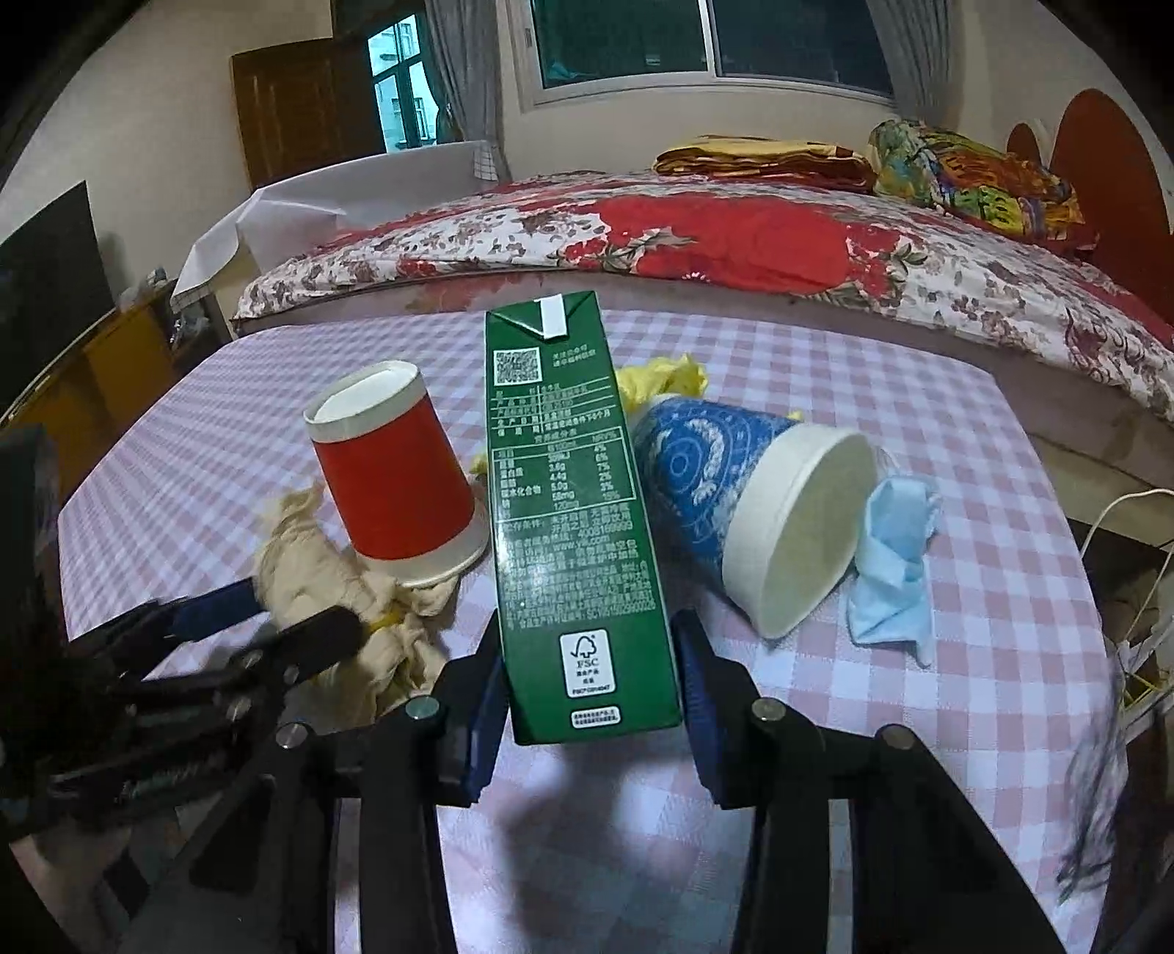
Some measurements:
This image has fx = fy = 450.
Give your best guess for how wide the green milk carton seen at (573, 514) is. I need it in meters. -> 0.037 m
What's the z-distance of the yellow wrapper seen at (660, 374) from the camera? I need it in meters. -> 0.190 m
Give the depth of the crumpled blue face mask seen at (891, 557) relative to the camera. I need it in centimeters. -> 12.4 cm
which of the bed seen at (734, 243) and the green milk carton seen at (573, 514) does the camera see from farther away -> The bed
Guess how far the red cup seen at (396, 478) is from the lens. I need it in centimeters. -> 16.0 cm
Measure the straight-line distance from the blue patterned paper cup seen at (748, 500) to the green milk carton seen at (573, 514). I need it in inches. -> 1.9 in
